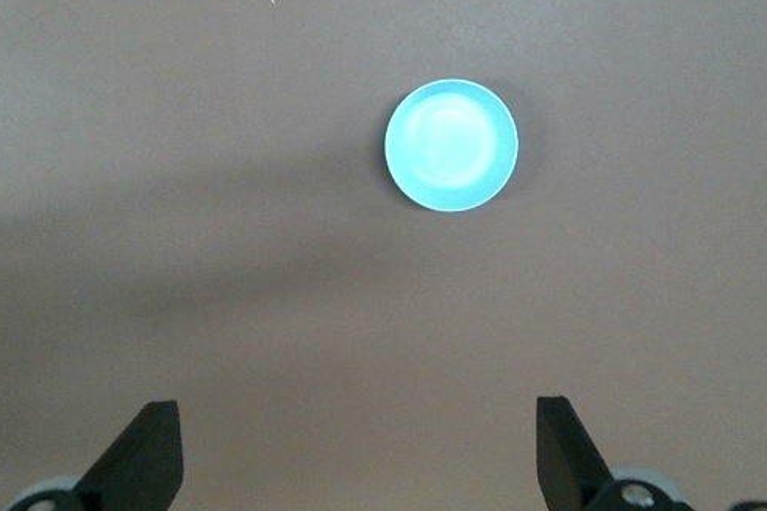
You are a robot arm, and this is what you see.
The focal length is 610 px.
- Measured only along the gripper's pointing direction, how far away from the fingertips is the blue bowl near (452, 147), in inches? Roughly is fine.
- about 16 in
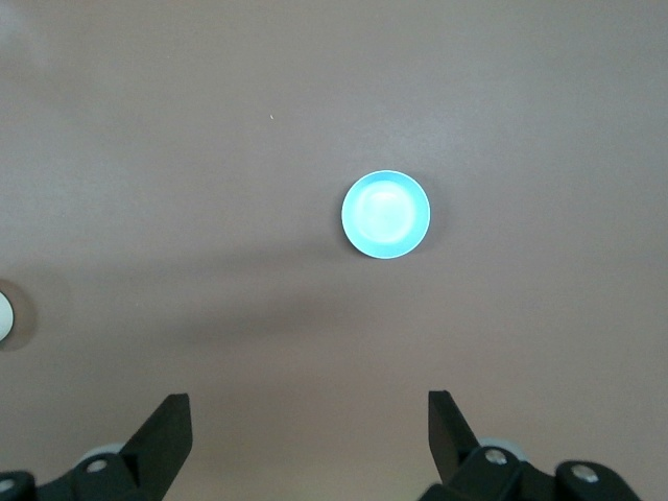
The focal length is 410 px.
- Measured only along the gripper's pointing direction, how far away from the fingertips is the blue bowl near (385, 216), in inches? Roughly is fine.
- about 17 in
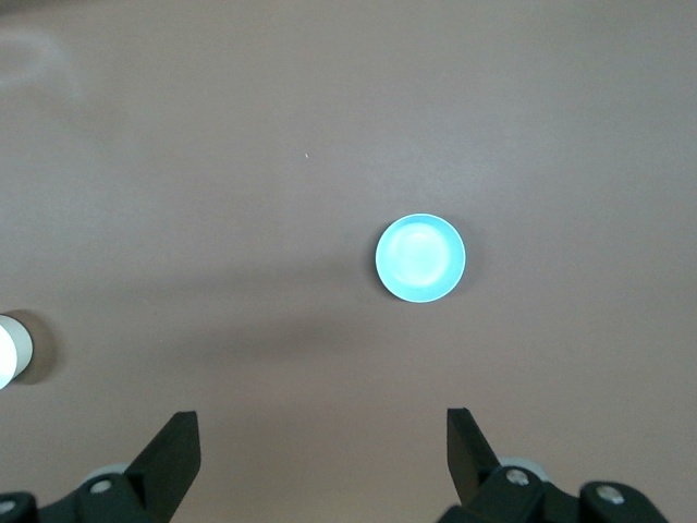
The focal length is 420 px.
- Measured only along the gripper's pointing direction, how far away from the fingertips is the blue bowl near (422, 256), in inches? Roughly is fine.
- about 17 in
